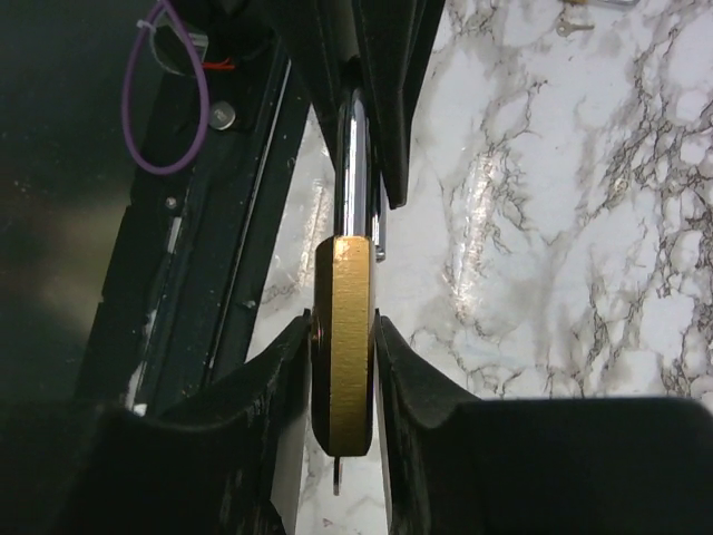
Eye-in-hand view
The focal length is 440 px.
Q: Give me the depth of point (106, 338). In inches, please.
A: 16.8 inches
Q: Point (273, 59) is how far from point (476, 135)? In inches, please.
A: 8.6 inches
Q: How far back from the lens is point (591, 318)? In inches, please.
A: 15.1 inches
Q: From the camera, how far is point (476, 135)? In inches, please.
A: 16.4 inches
Q: From point (591, 318), how far is point (650, 109)? In inches, please.
A: 8.0 inches
